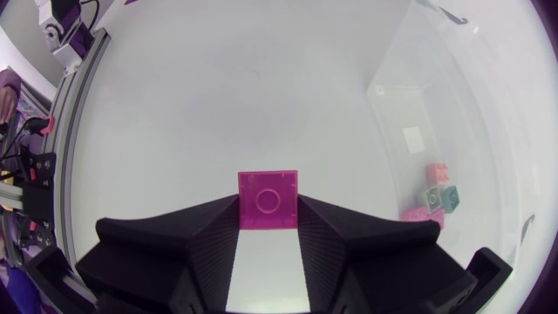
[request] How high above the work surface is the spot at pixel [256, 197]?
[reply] 11.5 cm.
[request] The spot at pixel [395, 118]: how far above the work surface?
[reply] 0.0 cm.
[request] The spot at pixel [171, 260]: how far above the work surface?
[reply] 17.2 cm.
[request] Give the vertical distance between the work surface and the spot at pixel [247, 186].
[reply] 11.6 cm.
